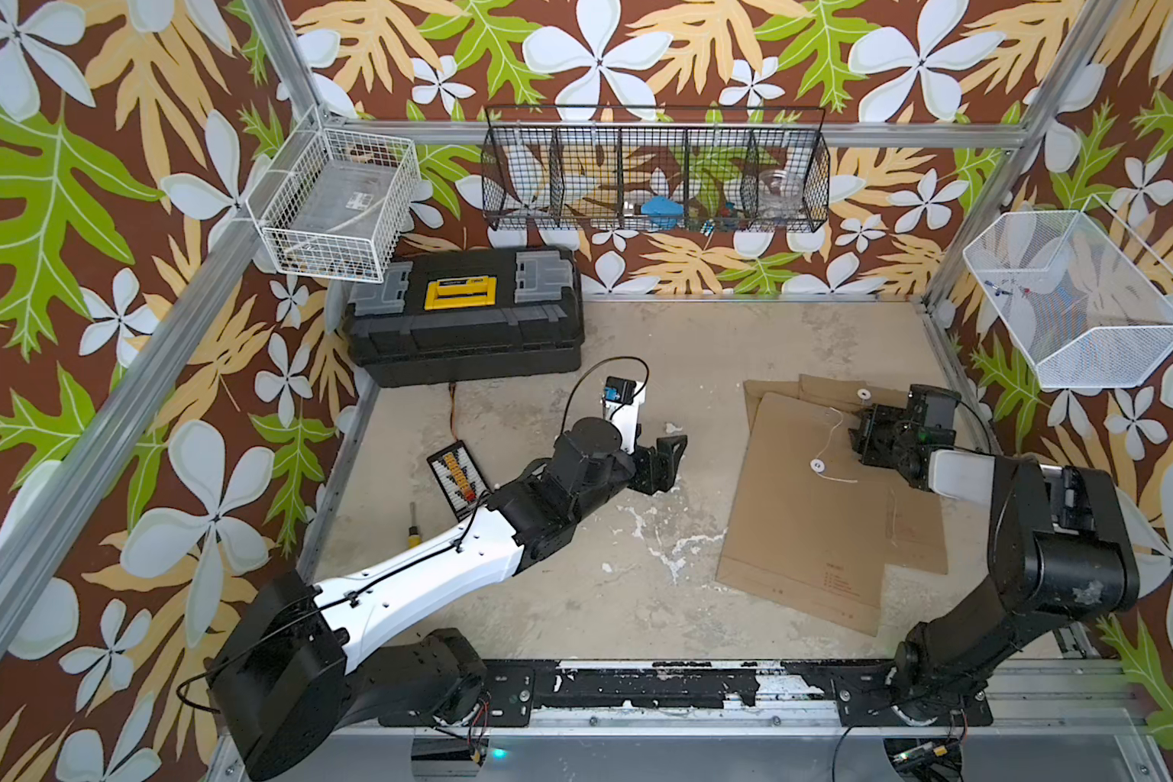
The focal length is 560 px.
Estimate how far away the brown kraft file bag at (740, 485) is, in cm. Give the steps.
True size ≈ 34.0 cm
Edges: (716, 578), (763, 392)
Size in the image = √((763 − 716)² + (578 − 392)²) = 192 px
Depth = focal length × true size ÷ size in the image = 560 × 34.0 ÷ 192 = 99.2 cm
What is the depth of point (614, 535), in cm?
90.3
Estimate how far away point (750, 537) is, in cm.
90.5
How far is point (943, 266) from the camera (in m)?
1.201
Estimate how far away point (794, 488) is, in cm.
94.5
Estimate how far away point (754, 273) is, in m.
1.225
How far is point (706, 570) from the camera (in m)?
0.868
